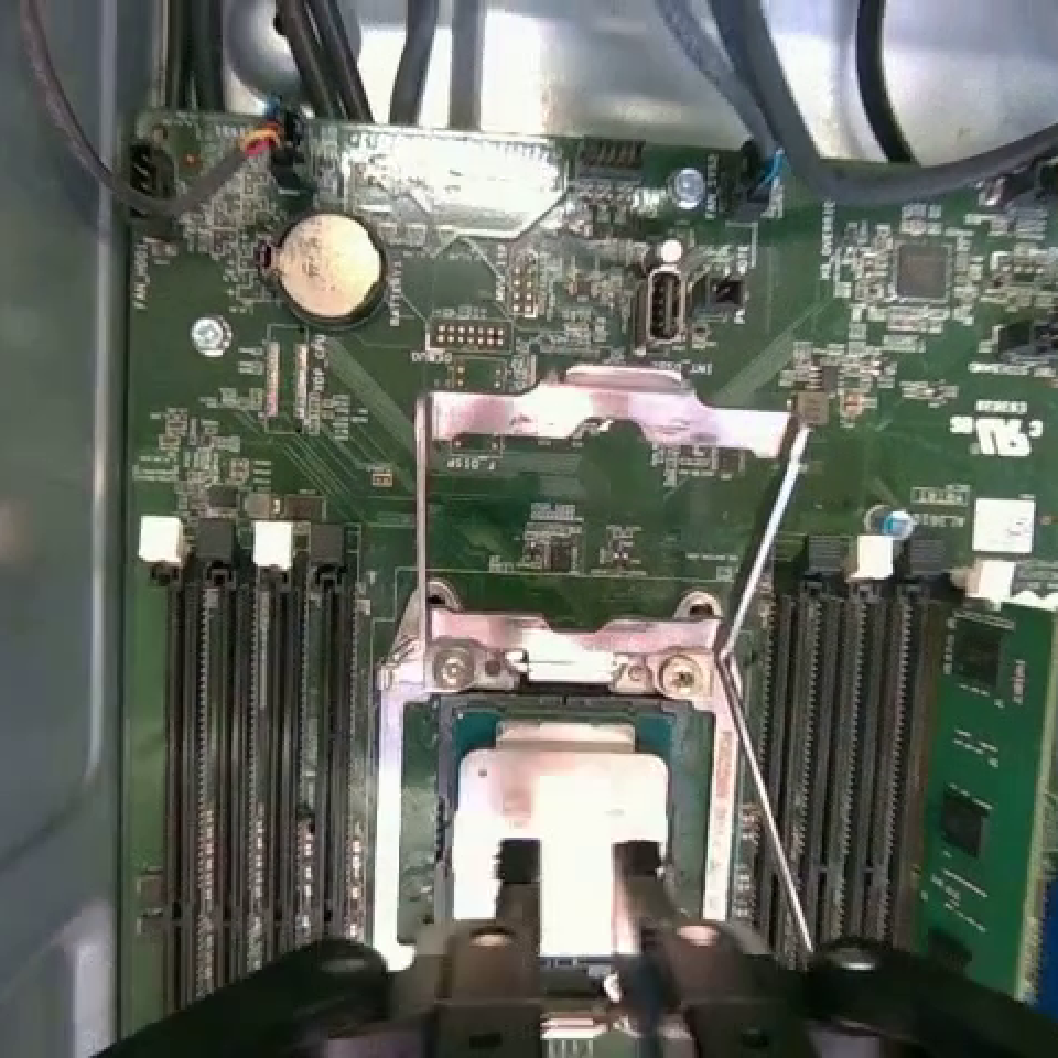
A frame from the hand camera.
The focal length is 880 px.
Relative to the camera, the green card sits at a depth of 16.6 cm.
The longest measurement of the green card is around 6.8 cm.
